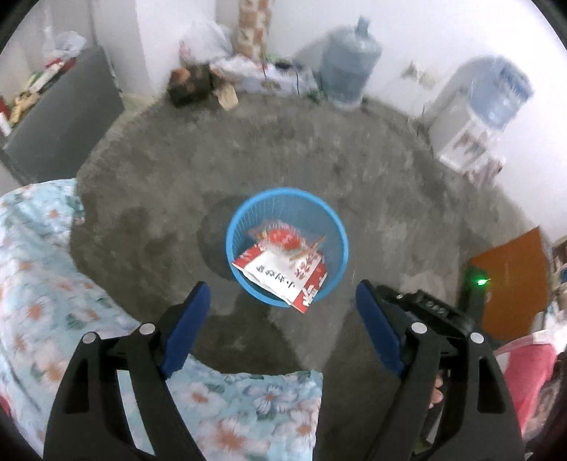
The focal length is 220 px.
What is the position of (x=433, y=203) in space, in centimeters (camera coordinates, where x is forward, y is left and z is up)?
(85.2, -68.5, 12.3)

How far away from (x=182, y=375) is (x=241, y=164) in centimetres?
67.5

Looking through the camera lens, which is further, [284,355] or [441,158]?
[441,158]

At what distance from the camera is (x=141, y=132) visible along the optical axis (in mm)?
742

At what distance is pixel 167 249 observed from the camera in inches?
24.04

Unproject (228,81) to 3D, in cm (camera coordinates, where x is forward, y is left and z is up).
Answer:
(81.3, 24.4, 66.1)

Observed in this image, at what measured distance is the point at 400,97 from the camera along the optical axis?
98.9 centimetres

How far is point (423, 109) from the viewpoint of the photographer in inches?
38.87

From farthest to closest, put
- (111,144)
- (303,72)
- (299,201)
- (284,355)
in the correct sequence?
1. (303,72)
2. (111,144)
3. (284,355)
4. (299,201)

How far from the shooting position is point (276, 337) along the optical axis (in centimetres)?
57.9

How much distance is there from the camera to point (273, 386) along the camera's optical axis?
10.65 inches

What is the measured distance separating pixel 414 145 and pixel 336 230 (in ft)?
2.865

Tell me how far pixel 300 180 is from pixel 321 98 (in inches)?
20.78

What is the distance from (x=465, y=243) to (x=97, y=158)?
1.721 metres

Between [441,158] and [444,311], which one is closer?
[444,311]

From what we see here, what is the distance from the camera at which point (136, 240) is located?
1.967 feet

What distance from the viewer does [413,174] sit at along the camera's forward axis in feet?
2.914

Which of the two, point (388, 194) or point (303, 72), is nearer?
point (388, 194)

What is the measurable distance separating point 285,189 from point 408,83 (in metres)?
1.061

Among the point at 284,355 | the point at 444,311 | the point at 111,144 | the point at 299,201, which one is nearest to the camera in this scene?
the point at 444,311

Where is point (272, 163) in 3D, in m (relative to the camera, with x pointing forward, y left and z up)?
(0.774, 0.038, 0.239)

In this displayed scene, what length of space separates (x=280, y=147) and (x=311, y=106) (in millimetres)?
325

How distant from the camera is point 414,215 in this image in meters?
0.804
